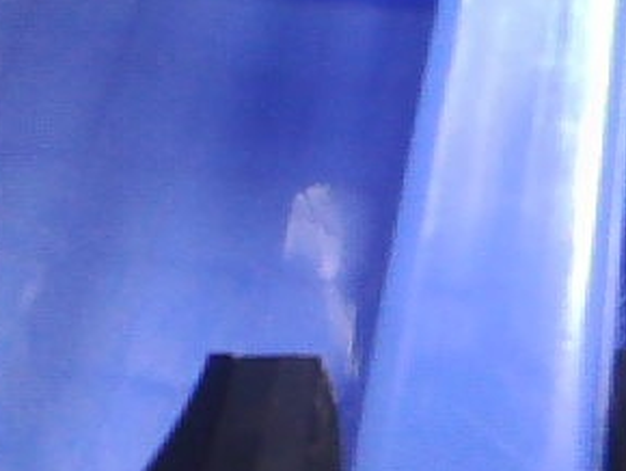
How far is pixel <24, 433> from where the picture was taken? 28.0 cm
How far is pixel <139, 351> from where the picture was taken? 28.3 cm
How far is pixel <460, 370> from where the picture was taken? 11.0 cm
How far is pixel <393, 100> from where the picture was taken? 30.6 cm
